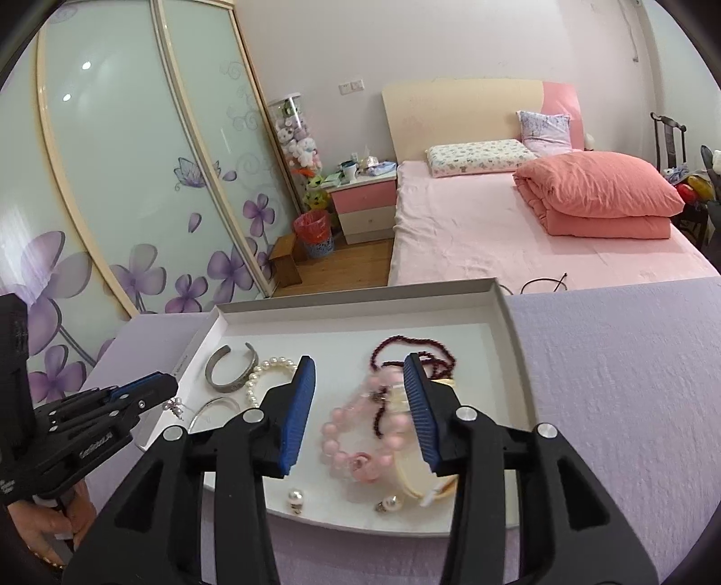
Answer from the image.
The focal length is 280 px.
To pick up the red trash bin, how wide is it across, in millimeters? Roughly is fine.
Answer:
228 mm.
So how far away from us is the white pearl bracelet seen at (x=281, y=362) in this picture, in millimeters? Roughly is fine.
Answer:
257 mm.
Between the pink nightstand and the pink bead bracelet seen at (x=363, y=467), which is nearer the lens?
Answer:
The pink bead bracelet.
